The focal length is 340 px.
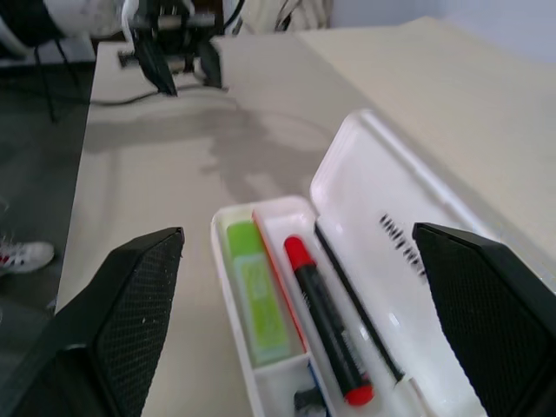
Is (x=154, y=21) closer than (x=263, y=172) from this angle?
Yes

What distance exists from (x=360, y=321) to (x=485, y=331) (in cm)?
18.1

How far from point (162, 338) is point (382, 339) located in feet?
0.617

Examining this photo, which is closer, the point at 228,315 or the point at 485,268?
the point at 485,268

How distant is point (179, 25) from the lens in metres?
0.281

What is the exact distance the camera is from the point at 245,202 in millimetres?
339

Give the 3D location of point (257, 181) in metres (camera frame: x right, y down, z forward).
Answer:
(-0.017, -0.028, 0.359)

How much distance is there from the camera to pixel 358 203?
27.0 centimetres

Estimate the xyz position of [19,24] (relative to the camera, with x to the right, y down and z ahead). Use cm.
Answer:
(-23.4, -16.9, 31.0)

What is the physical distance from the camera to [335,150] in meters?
0.294

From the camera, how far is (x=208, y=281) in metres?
0.273

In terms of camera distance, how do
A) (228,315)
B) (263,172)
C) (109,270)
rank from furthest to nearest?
(263,172)
(228,315)
(109,270)

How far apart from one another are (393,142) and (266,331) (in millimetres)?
158

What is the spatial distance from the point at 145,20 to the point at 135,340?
11.19 inches

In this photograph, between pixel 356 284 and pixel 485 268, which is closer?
pixel 485 268

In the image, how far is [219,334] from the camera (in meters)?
0.240

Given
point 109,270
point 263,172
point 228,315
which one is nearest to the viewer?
point 109,270

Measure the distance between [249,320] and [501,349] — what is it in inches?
7.38

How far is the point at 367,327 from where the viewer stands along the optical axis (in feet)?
0.772

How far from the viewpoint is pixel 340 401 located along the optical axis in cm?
20.4

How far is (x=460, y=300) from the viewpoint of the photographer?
0.078m

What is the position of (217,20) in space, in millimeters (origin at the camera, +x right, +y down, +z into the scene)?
(-47, -158, 285)

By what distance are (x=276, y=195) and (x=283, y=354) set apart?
0.163 metres
